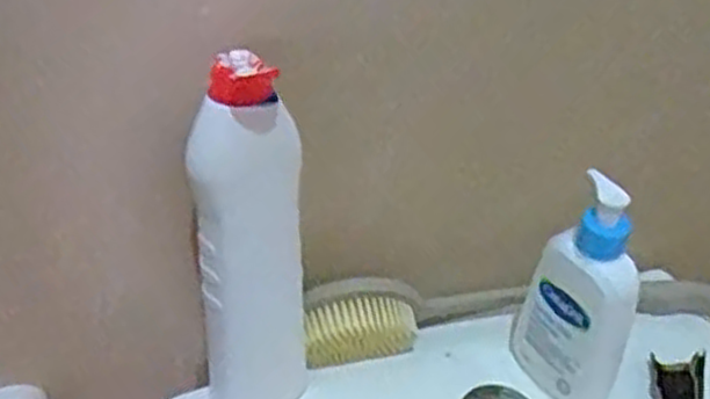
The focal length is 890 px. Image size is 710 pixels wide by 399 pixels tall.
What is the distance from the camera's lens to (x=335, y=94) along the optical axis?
59.1 cm

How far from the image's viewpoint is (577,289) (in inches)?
23.10

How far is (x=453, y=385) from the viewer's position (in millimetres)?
641

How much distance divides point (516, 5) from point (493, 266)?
0.670 feet

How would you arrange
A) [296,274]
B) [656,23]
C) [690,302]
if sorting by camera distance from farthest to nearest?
[690,302] > [656,23] > [296,274]

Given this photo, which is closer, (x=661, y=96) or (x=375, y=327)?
(x=375, y=327)

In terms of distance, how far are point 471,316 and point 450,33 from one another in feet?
0.746

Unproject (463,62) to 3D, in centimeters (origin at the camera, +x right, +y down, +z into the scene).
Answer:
(7.5, -9.5, 61.9)

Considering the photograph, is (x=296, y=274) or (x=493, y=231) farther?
(x=493, y=231)

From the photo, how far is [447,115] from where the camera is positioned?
2.086 ft

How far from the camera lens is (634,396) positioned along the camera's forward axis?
2.102 ft

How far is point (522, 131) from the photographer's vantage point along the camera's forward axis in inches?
25.82

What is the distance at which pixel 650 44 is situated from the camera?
2.109 ft

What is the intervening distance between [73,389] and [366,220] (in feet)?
0.800

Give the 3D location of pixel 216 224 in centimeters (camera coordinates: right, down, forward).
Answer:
(-8.0, 1.4, 51.5)

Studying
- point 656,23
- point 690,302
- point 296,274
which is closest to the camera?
point 296,274

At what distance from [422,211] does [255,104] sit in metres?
0.217

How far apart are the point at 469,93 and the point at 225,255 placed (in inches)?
8.48

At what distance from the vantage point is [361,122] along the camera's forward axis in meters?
0.611

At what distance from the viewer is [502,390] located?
64.1 centimetres

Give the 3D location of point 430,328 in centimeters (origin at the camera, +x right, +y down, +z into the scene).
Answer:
(5.8, 9.8, 67.8)

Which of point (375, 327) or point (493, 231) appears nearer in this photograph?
point (375, 327)

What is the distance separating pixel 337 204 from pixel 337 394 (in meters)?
0.134
